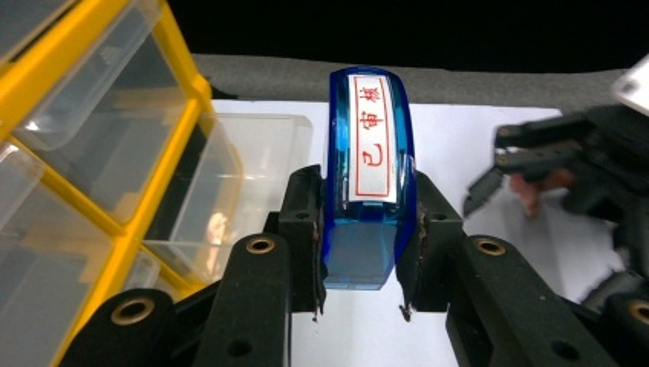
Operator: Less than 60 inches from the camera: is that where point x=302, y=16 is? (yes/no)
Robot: Yes
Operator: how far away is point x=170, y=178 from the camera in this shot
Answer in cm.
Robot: About 25.4 centimetres
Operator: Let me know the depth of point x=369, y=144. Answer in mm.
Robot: About 83 millimetres
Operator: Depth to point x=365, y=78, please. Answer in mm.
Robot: About 93 millimetres
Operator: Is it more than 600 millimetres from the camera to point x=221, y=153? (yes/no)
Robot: No
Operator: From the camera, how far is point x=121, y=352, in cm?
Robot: About 5.0 centimetres
